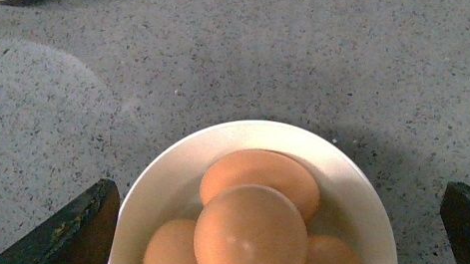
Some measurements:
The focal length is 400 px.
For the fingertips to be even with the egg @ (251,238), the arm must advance 1.5 centimeters.
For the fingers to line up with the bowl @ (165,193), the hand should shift 4.5 centimeters left.
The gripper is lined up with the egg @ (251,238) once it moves 0.5 centimeters left and 3.4 centimeters down.
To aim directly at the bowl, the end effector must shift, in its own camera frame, down.
